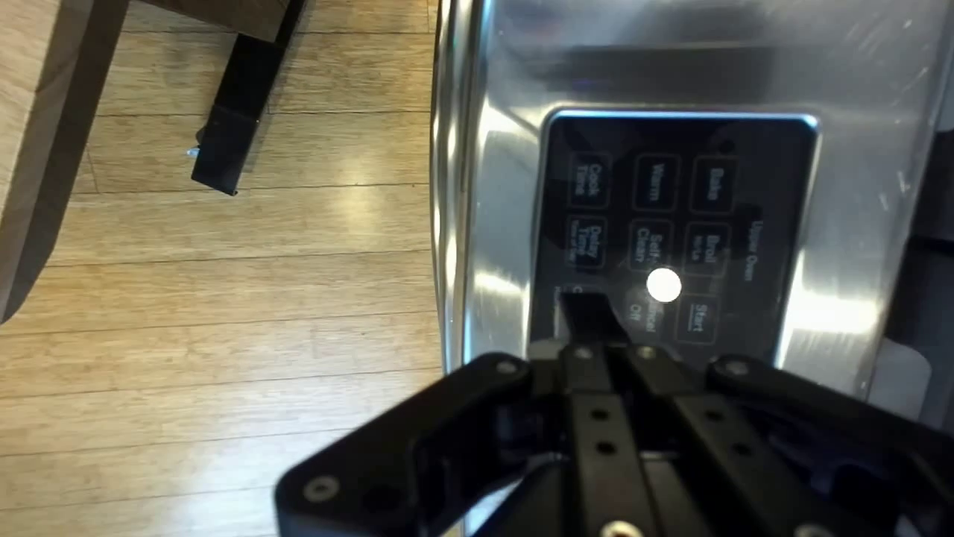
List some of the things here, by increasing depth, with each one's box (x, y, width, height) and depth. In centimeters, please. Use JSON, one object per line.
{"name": "stainless steel oven", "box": [431, 0, 520, 398], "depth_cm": 18.6}
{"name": "wooden table", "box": [0, 0, 288, 322], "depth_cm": 30.1}

